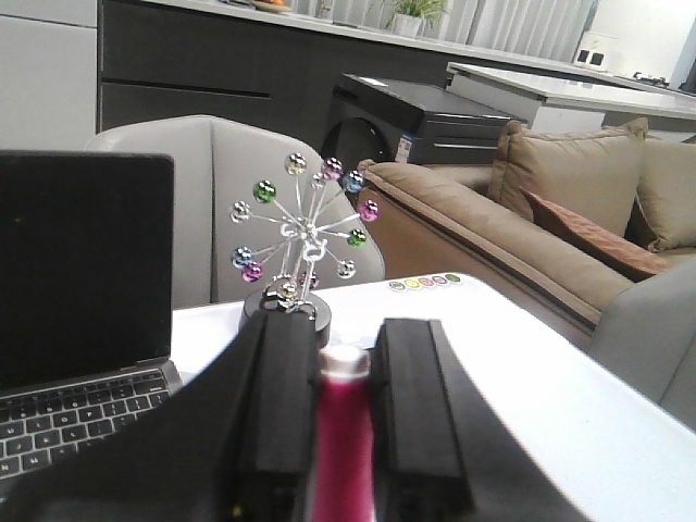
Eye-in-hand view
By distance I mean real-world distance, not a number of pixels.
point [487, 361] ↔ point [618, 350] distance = 35.8 cm
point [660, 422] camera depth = 61.4 cm
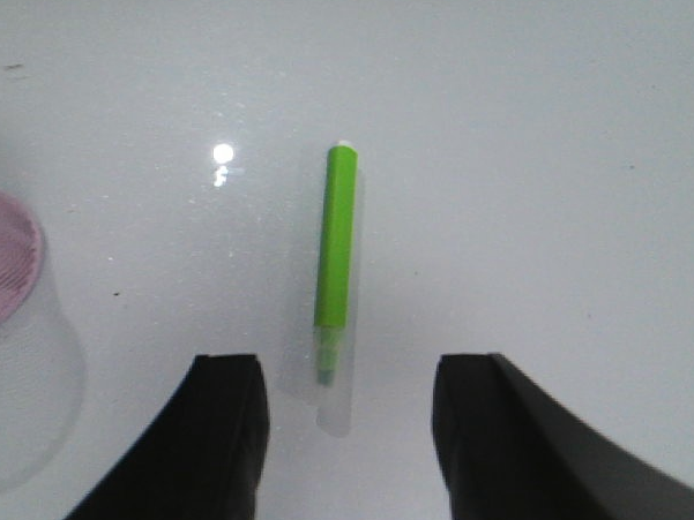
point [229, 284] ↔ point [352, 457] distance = 10.2 cm
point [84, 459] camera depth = 26.2 cm
